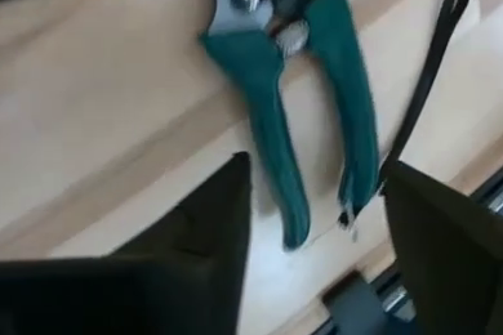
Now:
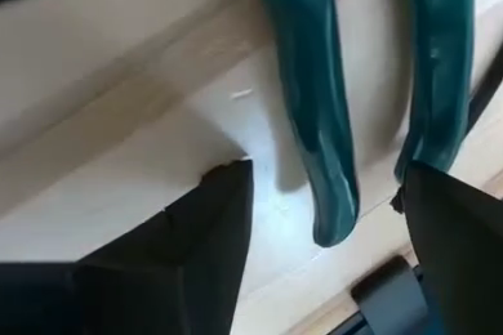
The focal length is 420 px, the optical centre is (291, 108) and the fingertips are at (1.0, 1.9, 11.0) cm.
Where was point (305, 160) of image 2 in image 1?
[271, 189]
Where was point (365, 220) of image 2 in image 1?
[320, 241]
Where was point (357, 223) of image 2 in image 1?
[313, 243]
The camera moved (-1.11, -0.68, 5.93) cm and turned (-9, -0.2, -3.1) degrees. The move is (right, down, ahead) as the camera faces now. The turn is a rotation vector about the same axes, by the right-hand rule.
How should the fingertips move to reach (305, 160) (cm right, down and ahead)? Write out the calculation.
Same point in image 1: (271, 189)
Lens distortion: small
Without the rotation = (271, 189) rotated by (9, 0.2, 3.1) degrees = (270, 121)
Disparity in y = 121 − 160 = -39 px
Pixels from centre = 121 − 108 = 13 px
Depth = (focal length × move down − pixels from centre × move ahead) / disparity = (420 × (-0.68) − 13 × 5.93) / (-39) = (-285.6 − 77.09) / (-39) = -362.69 / (-39) = 9.3 cm
Right of the camera = (x − centre x) × depth / focal length = (305 − 291) × 9.3 / 420 = 0.3 cm
Down from the camera = (y − centre y) × depth / focal length = (160 − 108) × 9.3 / 420 = 1.2 cm
From the fingertips = (right, down, depth) − fingertips = (0.3, 1.2, 9.3) − (1.0, 1.9, 11.0) = (-0.7, -0.7, -1.7) cm
Between the fingers? maybe
